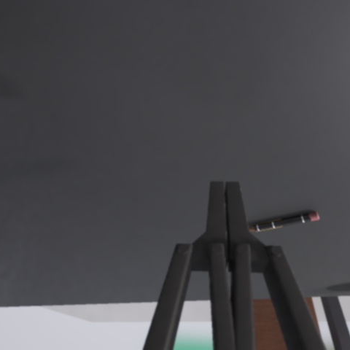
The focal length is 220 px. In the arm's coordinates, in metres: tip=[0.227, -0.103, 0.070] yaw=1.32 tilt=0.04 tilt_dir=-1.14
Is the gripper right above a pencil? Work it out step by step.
Pencil: pixel (285, 222)
Going straight down, the gripper lands at: (223, 125)
Offset right in the image ~ 0.083 m
Offset up in the image ~ -0.135 m
Image right, in the arm's axes = (cos(yaw), sin(yaw)) = (cos(1.32), sin(1.32)) = (0.248, 0.969)
Image up, in the arm's axes = (-sin(yaw), cos(yaw)) = (-0.969, 0.248)
Move = offset right * image right + offset up * image up = 0.083 * (0.248, 0.969) + (-0.135) * (-0.969, 0.248) = (0.151, 0.047) m
Target = tip + move = (0.227, -0.103) + (0.151, 0.047) = (0.378, -0.056) m
Length of the move = sqrt(0.151**2 + 0.047**2) = 0.158 m
Lined up (within 0.02 m)? 0.158 >= 0.02, so no
